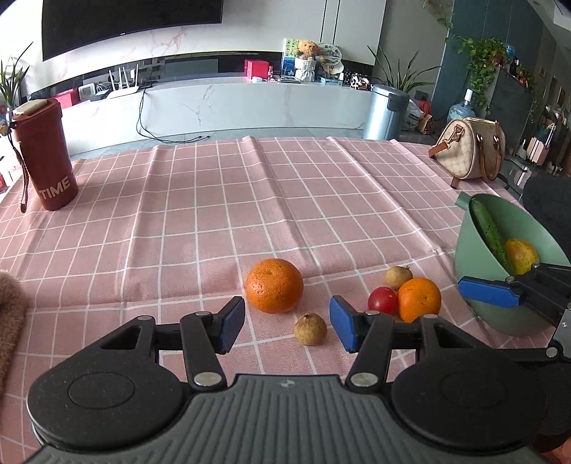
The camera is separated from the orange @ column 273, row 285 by 20.0 centimetres.
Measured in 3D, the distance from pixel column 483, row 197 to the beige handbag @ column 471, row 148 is 23.1 centimetres.
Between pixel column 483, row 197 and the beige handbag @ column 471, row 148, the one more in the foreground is pixel column 483, row 197.
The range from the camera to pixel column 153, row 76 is 131.4 centimetres.
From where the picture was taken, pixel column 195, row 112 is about 137.1 centimetres away.
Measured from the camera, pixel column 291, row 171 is 39.5 centimetres away.
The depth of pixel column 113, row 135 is 125.6 centimetres.
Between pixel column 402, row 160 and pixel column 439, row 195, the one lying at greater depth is pixel column 402, row 160.
